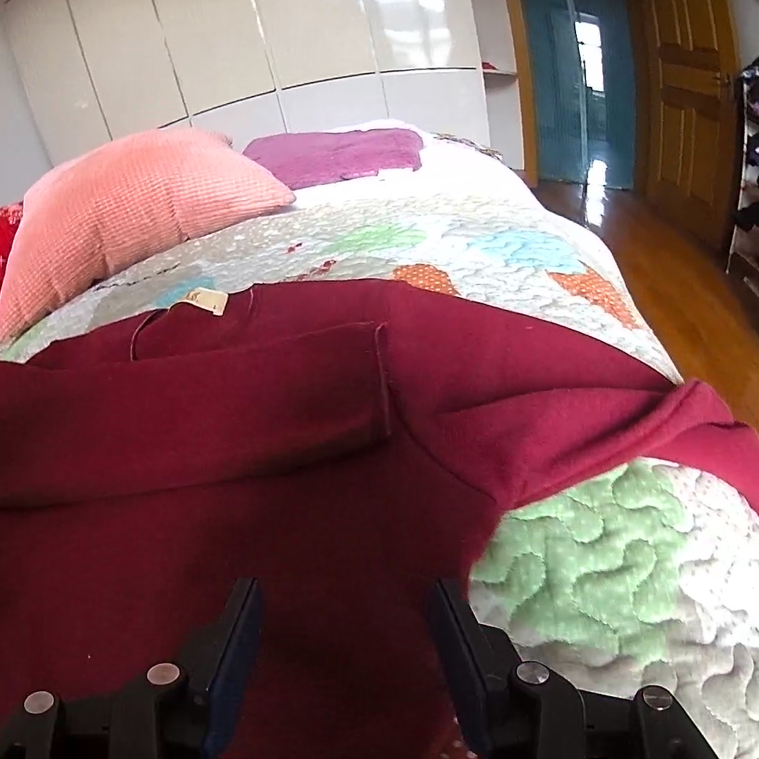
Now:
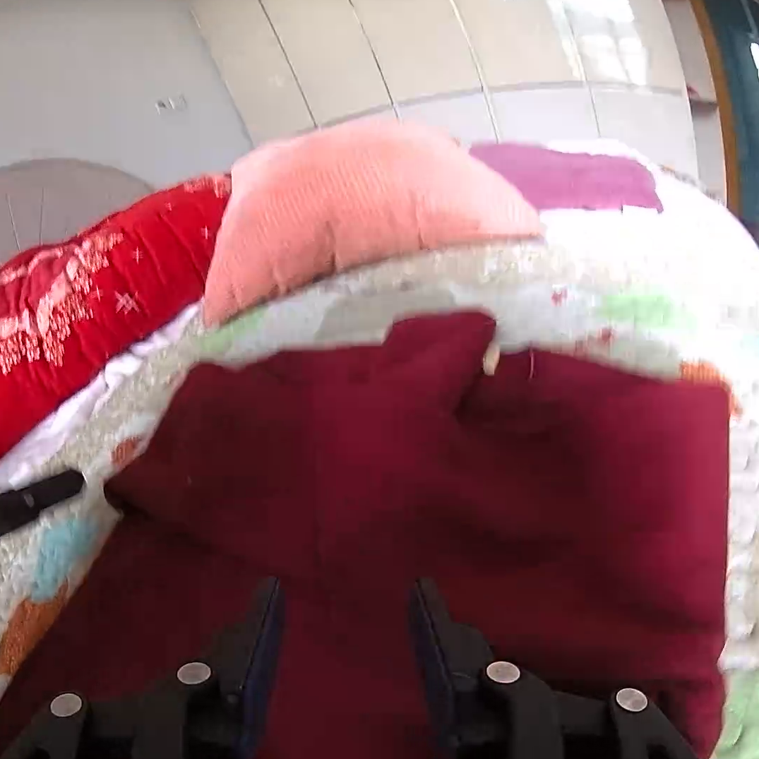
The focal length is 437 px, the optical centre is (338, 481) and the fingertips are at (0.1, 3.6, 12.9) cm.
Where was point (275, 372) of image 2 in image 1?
[49, 361]
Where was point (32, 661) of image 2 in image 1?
out of view
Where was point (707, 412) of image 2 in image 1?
[405, 294]
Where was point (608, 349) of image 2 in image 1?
[327, 273]
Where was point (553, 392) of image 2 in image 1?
[269, 312]
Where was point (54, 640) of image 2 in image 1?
out of view
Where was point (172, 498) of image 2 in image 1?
out of view
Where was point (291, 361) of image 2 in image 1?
[62, 348]
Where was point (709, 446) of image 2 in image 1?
[412, 313]
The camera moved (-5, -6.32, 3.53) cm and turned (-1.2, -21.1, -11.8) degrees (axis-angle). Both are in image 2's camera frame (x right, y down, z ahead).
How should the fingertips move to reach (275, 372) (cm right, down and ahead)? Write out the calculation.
In image 1: (49, 361)
Lens distortion: too large to triangulate
Estimated depth ≈ 34.2 cm
Right of the camera ≈ -5.1 cm
Down from the camera ≈ -8.7 cm
From the fingertips = (right, down, depth) − fingertips = (-5.1, -8.7, 34.2) − (0.1, 3.6, 12.9) = (-5.2, -12.3, 21.3) cm
Between the fingers? no
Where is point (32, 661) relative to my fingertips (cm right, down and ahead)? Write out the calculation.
In image 1: out of view, so can't triangulate
Estimated depth ≈ 22.7 cm
Right of the camera ≈ -21.0 cm
Down from the camera ≈ 12.4 cm
From the fingertips = (right, down, depth) − fingertips = (-21.0, 12.4, 22.7) − (0.1, 3.6, 12.9) = (-21.1, 8.8, 9.8) cm
Between the fingers? no
